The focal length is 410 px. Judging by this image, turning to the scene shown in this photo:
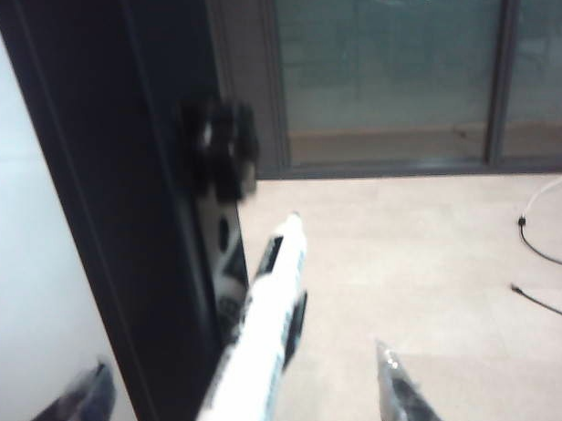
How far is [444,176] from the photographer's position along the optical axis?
2.249m

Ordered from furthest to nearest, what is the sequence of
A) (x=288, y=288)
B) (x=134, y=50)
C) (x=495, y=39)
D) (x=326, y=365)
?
(x=495, y=39) → (x=326, y=365) → (x=288, y=288) → (x=134, y=50)

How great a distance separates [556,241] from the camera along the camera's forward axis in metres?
1.627

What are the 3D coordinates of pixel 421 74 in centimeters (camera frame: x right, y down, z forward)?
(69.1, -67.3, 204.6)

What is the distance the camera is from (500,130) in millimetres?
2101

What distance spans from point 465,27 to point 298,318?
2187mm

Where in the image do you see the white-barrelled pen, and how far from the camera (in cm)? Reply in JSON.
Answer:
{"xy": [265, 326], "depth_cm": 10.4}

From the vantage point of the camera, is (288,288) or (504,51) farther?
(504,51)

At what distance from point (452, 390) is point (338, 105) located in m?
1.505

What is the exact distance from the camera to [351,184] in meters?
2.253

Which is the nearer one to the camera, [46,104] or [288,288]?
[46,104]

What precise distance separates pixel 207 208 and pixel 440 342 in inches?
50.19

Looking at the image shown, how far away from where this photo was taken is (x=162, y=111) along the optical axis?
0.242 ft

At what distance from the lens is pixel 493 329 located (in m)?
1.235

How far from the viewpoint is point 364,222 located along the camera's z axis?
1876 millimetres

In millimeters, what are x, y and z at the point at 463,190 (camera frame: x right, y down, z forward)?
(910, -98, 2076)

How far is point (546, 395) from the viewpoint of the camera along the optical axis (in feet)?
3.356

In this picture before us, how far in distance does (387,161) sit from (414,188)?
222mm
